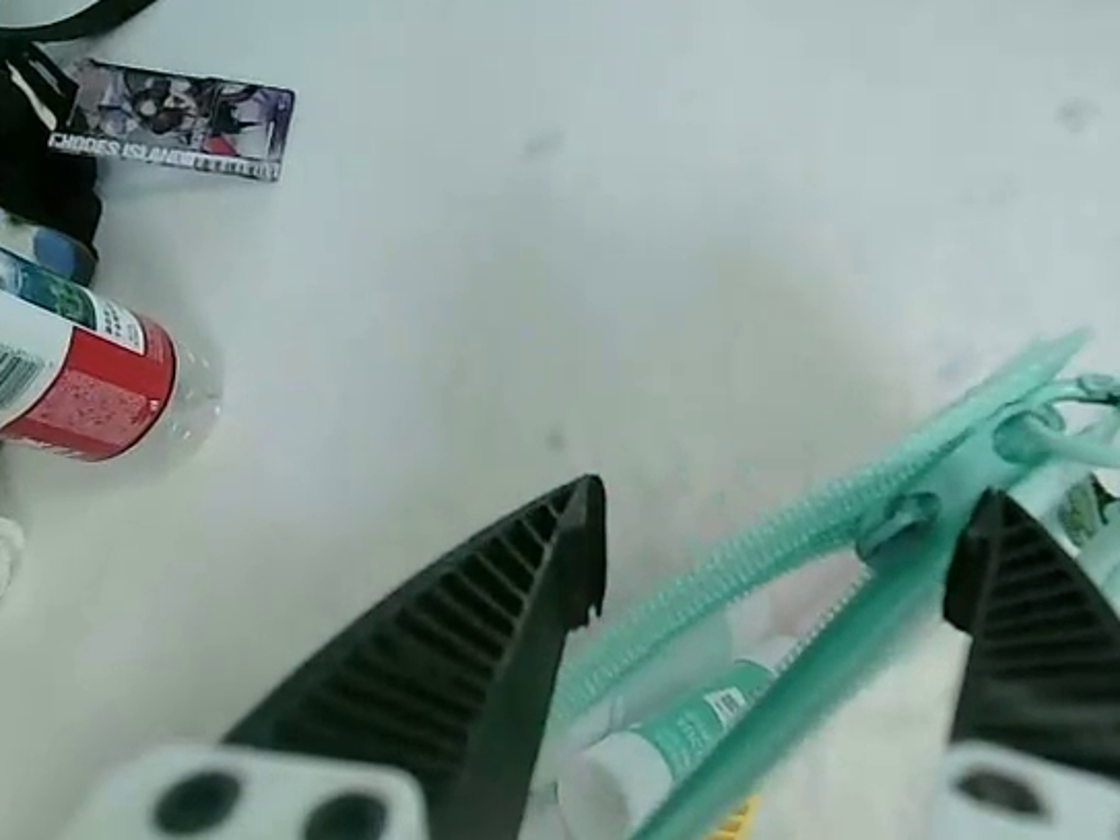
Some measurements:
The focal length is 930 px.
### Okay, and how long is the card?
91 mm

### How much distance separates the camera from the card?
413 mm

